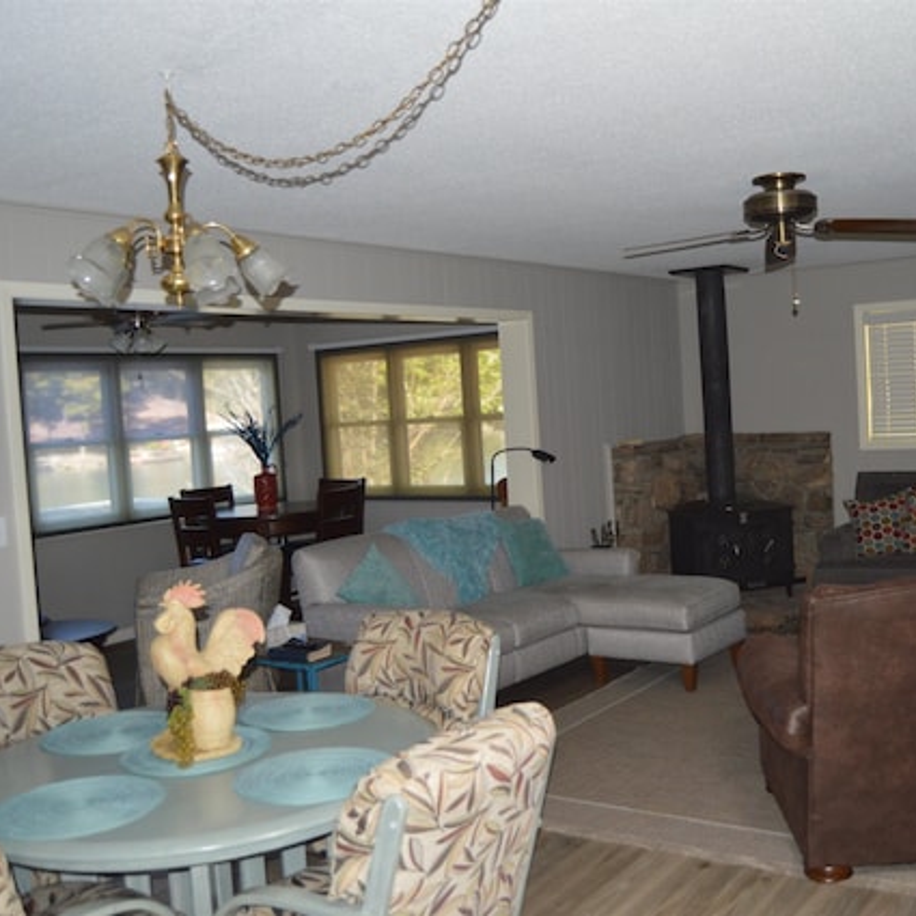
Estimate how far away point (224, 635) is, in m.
2.64
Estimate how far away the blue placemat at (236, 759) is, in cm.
266.8
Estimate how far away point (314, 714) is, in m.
3.05
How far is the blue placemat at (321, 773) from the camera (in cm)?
252.3
